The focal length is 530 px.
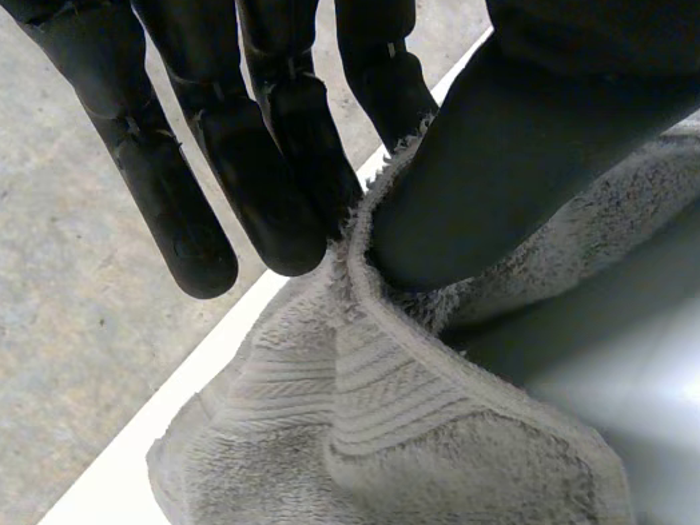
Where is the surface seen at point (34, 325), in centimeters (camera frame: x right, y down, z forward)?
(-33.7, 6.7, 55.6)

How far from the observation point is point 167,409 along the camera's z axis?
1.737 ft

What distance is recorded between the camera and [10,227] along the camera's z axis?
55.0 centimetres

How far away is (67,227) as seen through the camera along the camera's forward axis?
1.881 feet

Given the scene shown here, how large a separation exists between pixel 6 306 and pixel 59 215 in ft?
0.36

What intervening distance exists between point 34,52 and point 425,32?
0.52 m

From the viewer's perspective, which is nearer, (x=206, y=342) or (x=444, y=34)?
(x=206, y=342)

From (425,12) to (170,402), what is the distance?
2.128 feet

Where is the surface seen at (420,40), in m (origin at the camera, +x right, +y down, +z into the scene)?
(0.104, -0.328, 0.785)

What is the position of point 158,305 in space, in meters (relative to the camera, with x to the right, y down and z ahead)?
(-0.224, 0.050, 0.612)

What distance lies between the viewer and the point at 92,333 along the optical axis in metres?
0.58

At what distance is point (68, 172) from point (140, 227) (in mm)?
93

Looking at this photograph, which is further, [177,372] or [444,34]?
[444,34]

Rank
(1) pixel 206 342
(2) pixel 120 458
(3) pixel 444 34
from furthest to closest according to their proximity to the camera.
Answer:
1. (3) pixel 444 34
2. (1) pixel 206 342
3. (2) pixel 120 458

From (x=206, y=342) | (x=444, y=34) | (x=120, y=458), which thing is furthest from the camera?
(x=444, y=34)

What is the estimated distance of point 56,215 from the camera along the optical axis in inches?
22.41

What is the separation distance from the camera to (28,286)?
1.820 ft

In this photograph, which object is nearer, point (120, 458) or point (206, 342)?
point (120, 458)

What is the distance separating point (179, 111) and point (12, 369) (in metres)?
0.34

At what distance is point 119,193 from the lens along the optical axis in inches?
23.51

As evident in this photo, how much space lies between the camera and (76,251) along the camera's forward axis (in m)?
0.58

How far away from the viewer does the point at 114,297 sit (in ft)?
1.94

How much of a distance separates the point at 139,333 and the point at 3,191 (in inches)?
8.00
